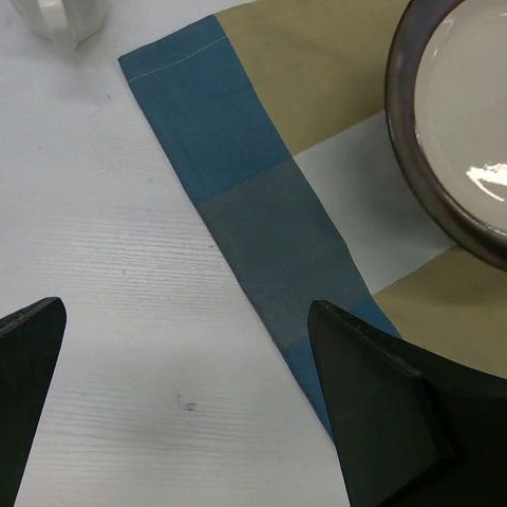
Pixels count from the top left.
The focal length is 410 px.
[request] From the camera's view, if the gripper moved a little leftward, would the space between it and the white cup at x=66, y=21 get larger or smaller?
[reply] smaller
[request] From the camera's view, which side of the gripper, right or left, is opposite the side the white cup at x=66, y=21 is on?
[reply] right
